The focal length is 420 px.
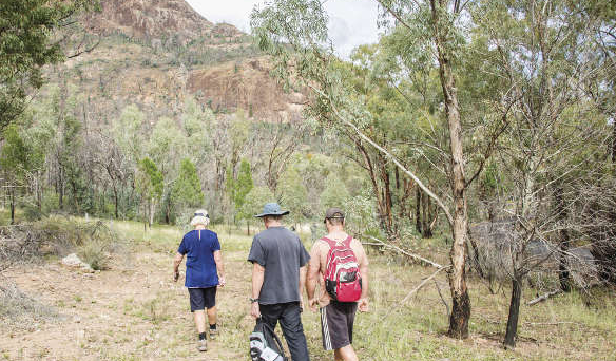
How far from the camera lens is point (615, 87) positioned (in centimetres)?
1126

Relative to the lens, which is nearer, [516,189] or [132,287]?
[516,189]

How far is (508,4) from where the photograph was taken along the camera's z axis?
27.6ft

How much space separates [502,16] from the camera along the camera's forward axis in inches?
325

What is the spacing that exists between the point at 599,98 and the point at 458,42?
133 inches

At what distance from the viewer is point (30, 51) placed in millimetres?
11588

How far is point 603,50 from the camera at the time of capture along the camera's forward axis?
10.7m

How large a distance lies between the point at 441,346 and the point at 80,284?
7455 millimetres

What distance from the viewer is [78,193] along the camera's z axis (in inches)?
1404

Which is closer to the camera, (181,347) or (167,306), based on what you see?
(181,347)

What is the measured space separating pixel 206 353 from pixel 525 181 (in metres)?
5.34

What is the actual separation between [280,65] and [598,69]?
5.49 m

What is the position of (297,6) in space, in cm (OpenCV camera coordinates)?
(-24, -385, 926)

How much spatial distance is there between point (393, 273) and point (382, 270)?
417 mm

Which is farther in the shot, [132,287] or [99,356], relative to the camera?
[132,287]

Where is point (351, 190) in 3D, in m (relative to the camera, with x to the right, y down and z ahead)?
(3.86, 0.89, 38.34)

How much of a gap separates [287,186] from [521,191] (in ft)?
93.5

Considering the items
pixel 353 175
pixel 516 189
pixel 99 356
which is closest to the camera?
pixel 99 356

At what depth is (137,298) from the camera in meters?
8.40

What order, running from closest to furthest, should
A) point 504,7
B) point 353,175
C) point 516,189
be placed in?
1. point 516,189
2. point 504,7
3. point 353,175

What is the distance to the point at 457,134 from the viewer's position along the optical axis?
23.1 ft

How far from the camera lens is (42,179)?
3483 centimetres

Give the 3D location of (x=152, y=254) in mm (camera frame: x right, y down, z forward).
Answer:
(-5585, 2661, 14715)
